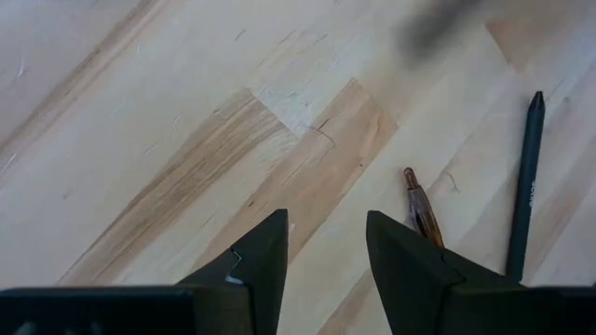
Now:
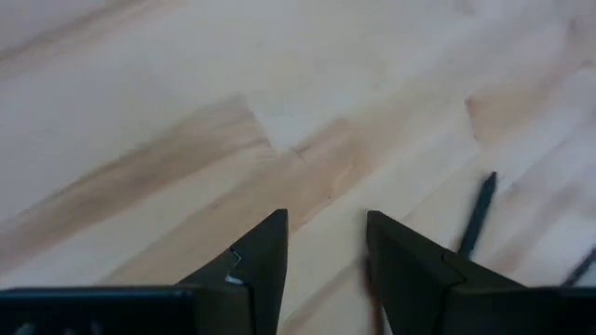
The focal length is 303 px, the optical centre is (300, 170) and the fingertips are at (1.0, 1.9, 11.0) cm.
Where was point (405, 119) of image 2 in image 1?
[422, 63]
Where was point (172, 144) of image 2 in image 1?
[196, 153]
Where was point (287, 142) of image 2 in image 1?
[304, 122]
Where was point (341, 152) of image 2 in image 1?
[362, 116]
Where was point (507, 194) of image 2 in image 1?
[560, 110]
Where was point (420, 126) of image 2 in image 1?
[440, 65]
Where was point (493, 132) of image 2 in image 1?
[526, 50]
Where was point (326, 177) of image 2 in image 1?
[352, 145]
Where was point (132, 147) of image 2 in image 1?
[163, 164]
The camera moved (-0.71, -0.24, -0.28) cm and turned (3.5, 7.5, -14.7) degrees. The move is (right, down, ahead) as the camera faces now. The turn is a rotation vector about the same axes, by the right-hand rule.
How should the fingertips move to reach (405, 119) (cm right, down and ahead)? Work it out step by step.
In image 1: (422, 63)
Lens distortion: small
With the camera's turn undone = (422, 63) rotated by (-3.5, -7.5, 14.7) degrees = (396, 115)
Parallax in x = 396 − 405 = -9 px, too small to triangulate
Depth by eye ≈ 21.1 cm
Right of the camera = (x − centre x) × depth ÷ focal length = (405 − 300) × 21.1 ÷ 303 = 7.3 cm
Down from the camera = (y − centre y) × depth ÷ focal length = (119 − 170) × 21.1 ÷ 303 = -3.6 cm
From the fingertips = (right, down, depth) − fingertips = (7.3, -3.6, 21.1) − (1.0, 1.9, 11.0) = (6.3, -5.5, 10.1) cm
Between the fingers? no
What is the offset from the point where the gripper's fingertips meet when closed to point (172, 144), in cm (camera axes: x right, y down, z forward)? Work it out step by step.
In image 1: (196, 153)
Lens distortion: small
With the camera's turn undone = (196, 153) rotated by (-3.5, -7.5, 14.7) degrees = (156, 139)
Parallax in x = 156 − 172 = -16 px
Pixels from centre = 156 − 300 = -144 px
Depth = (focal length × move right − pixels from centre × move ahead) ÷ parallax = (303 × (-0.71) − (-144) × (-0.28)) ÷ (-16) = (-215.13 − 40.32) ÷ (-16) = -255.45 ÷ (-16) = 16.0 cm
Right of the camera = (x − centre x) × depth ÷ focal length = (172 − 300) × 16.0 ÷ 303 = -6.8 cm
Down from the camera = (y − centre y) × depth ÷ focal length = (144 − 170) × 16.0 ÷ 303 = -1.4 cm
From the fingertips = (right, down, depth) − fingertips = (-6.8, -1.4, 16.0) − (1.0, 1.9, 11.0) = (-7.8, -3.3, 5.0) cm
Between the fingers? no
